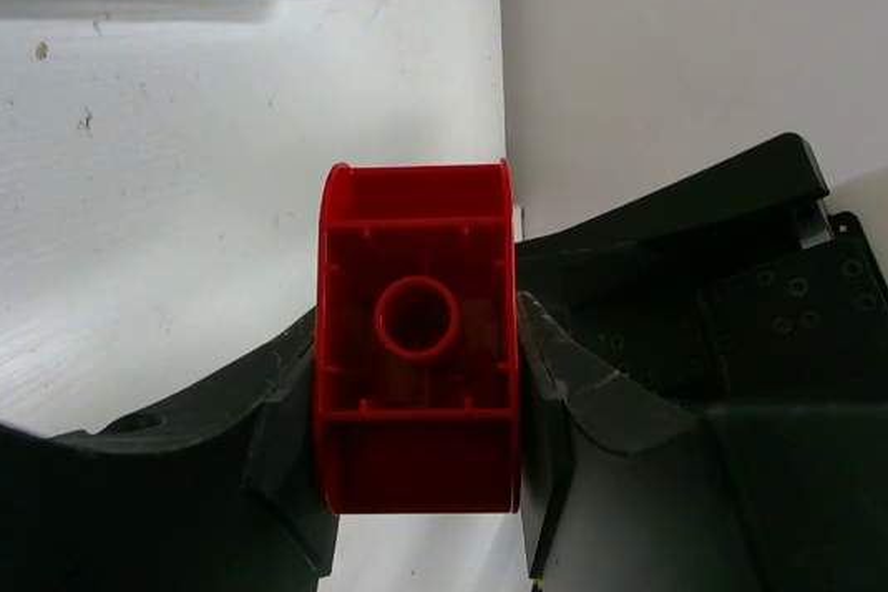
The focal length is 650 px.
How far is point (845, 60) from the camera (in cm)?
66.0
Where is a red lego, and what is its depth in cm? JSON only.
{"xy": [419, 359], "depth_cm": 10.8}
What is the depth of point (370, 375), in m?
0.118
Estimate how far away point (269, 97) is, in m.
0.325
